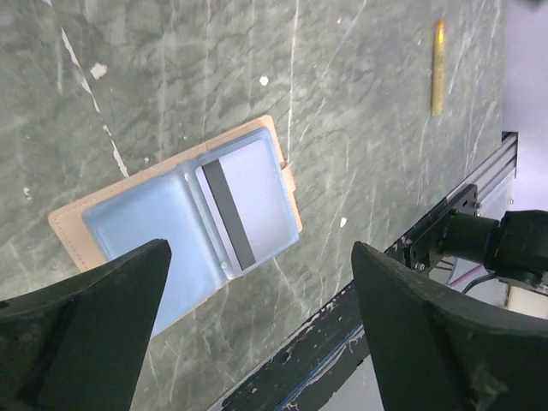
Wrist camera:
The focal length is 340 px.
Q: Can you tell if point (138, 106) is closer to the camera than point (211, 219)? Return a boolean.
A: true
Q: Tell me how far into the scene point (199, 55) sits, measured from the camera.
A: Its depth is about 21.3 cm.
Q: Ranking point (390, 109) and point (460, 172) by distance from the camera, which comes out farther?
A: The farther one is point (460, 172).
